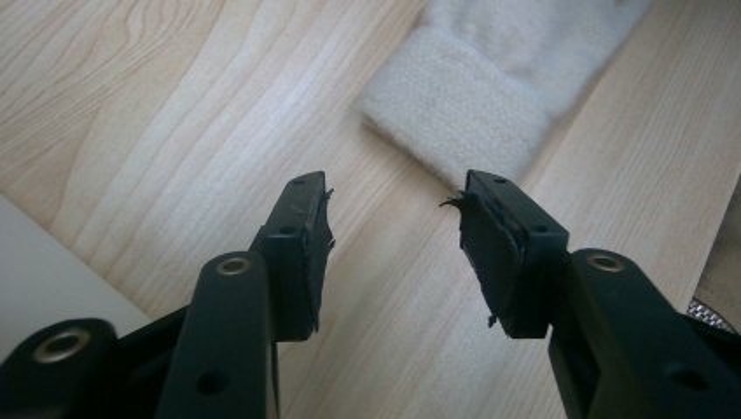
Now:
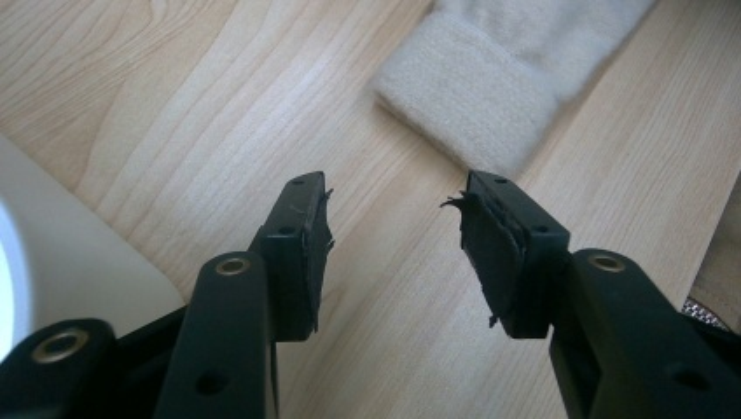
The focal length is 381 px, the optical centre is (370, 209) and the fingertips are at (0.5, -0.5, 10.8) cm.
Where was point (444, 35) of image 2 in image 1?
[432, 52]
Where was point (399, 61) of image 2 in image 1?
[385, 81]
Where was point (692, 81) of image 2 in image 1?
[687, 89]
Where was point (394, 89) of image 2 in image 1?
[380, 111]
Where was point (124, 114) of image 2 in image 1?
[102, 142]
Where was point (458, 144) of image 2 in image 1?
[448, 166]
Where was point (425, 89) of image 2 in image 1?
[412, 110]
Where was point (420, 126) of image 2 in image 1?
[408, 148]
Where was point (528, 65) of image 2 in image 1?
[519, 81]
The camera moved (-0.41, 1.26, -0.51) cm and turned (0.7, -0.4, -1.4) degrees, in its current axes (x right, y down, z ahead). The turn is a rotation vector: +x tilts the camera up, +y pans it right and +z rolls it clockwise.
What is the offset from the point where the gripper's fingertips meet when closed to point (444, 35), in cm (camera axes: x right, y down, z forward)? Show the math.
Same point in image 1: (432, 52)
Lens distortion: small
Corrected for the turn = (432, 52) rotated by (-0.7, 0.4, 1.4) degrees = (438, 59)
Parallax in y = 59 − 35 = 24 px
Pixels from centre = 59 − 209 = -150 px
Depth = (focal length × move down − pixels from centre × move ahead) / parallax = (381 × 1.26 − (-150) × (-0.51)) / 24 = (480.06 − 76.5) / 24 = 403.56 / 24 = 16.8 cm
Right of the camera = (x − centre x) × depth / focal length = (444 − 370) × 16.8 / 381 = 3.3 cm
Down from the camera = (y − centre y) × depth / focal length = (35 − 209) × 16.8 / 381 = -7.7 cm
Offset = (right, down, depth) − fingertips = (3.3, -7.7, 16.8) − (0.5, -0.5, 10.8) = (2.8, -7.2, 6.0) cm
Between the fingers? no
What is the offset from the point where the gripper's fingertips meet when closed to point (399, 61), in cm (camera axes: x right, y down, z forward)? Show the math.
Same point in image 1: (385, 81)
Lens distortion: small
Corrected for the turn = (385, 81) rotated by (-0.7, 0.4, 1.4) degrees = (391, 87)
Parallax in y = 87 − 61 = 26 px
Pixels from centre = 87 − 209 = -122 px
Depth = (focal length × move down − pixels from centre × move ahead) / parallax = (381 × 1.26 − (-122) × (-0.51)) / 26 = (480.06 − 62.22) / 26 = 417.84 / 26 = 16.1 cm
Right of the camera = (x − centre x) × depth / focal length = (399 − 370) × 16.1 / 381 = 1.2 cm
Down from the camera = (y − centre y) × depth / focal length = (61 − 209) × 16.1 / 381 = -6.3 cm
Offset = (right, down, depth) − fingertips = (1.2, -6.3, 16.1) − (0.5, -0.5, 10.8) = (0.7, -5.8, 5.3) cm
Between the fingers? no
